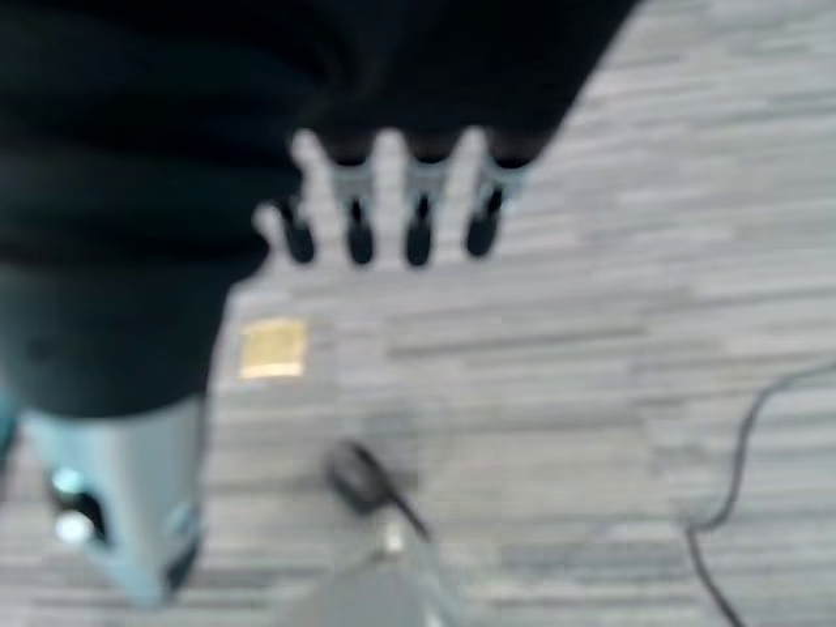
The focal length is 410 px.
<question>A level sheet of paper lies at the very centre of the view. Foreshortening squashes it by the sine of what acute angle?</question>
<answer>63 degrees</answer>
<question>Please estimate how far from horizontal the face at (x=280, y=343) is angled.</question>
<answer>1 degree</answer>
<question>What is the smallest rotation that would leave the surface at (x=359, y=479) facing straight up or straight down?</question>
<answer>2 degrees</answer>
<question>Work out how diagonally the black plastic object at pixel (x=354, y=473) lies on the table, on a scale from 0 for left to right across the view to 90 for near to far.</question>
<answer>42 degrees</answer>
